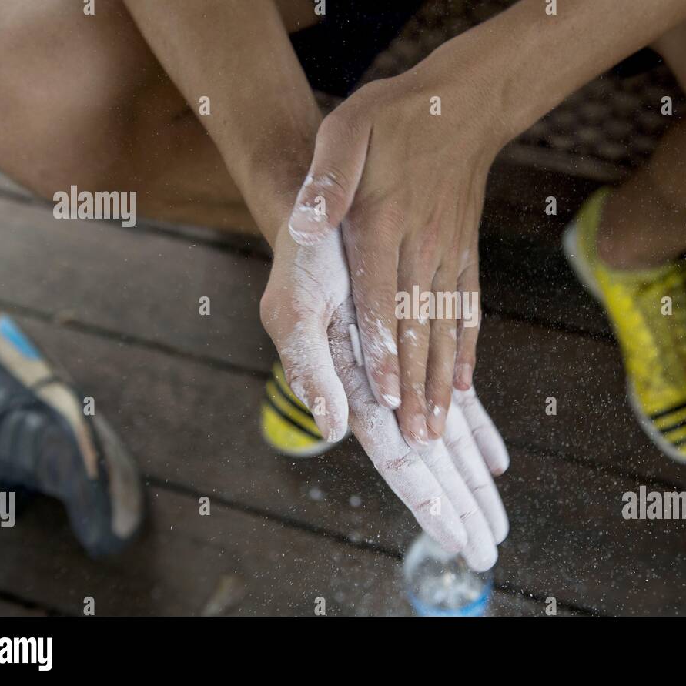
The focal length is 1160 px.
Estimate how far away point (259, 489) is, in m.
0.875
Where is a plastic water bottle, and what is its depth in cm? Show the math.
Position in the image: (443, 582)
Edges: (406, 557), (485, 609)
Size in pixels = √((485 - 406)² + (609 - 557)²) = 95 px
Physical size ≈ 7.0 cm
Depth = focal length × physical size / size in pixels = 1160 × 7.0 / 95 = 85.5 cm
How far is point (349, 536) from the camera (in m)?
0.853
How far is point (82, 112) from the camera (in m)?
0.832
